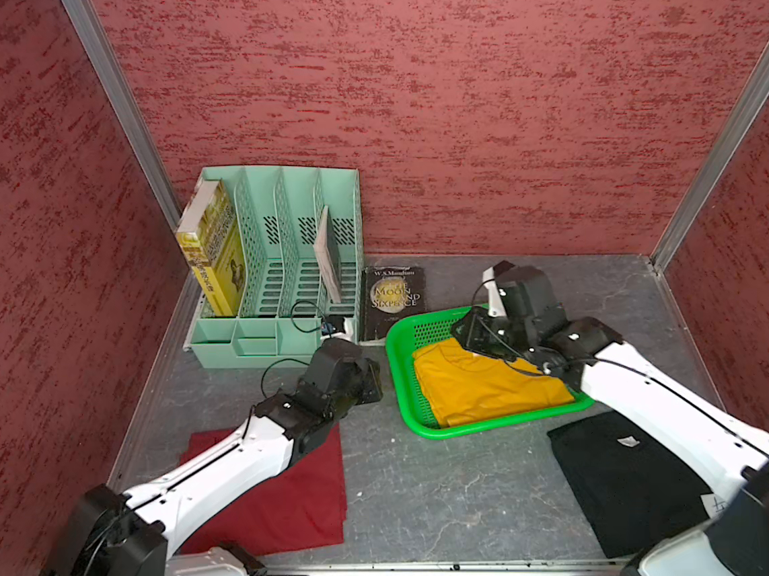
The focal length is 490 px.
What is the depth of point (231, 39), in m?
0.86
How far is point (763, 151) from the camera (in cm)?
92.3
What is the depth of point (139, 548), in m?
0.41
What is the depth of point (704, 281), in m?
1.11
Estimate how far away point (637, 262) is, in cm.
123.7
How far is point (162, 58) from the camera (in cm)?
89.2
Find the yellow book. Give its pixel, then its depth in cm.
(209, 241), 94.8 cm
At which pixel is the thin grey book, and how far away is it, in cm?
(325, 245), 100.0 cm
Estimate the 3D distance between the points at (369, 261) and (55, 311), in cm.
65.9
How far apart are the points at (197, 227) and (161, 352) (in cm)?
36.8
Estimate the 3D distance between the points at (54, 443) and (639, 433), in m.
0.85
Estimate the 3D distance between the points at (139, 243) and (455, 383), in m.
0.72
